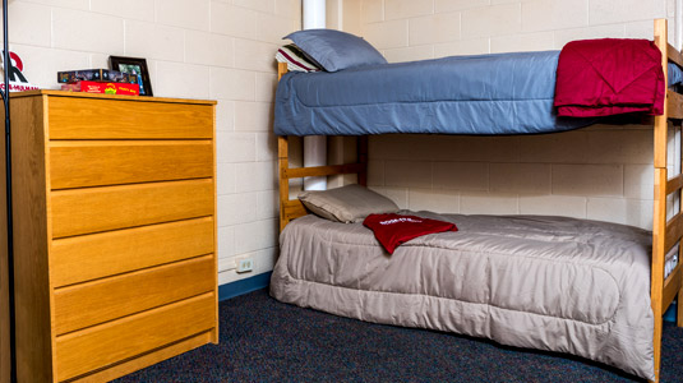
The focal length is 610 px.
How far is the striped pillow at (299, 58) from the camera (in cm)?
318.6
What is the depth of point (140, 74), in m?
2.656
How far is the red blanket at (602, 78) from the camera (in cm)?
214.3
